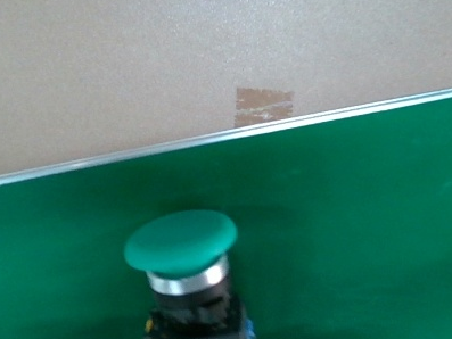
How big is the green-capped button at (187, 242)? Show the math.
Real size ≈ 4.1 cm
Endpoints: (125, 258), (235, 231)
Size in pixels = √((235 - 125)² + (258 - 231)²) = 113 px
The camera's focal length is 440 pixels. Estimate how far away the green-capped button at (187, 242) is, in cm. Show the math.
Depth = focal length × real size / size in pixels = 440 × 4.1 / 113 = 16.0 cm
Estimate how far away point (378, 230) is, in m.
0.171
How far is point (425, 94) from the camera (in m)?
0.226
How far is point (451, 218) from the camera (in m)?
0.171
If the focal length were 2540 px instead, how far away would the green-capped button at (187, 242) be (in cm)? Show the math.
Depth = focal length × real size / size in pixels = 2540 × 4.1 / 113 = 92.2 cm
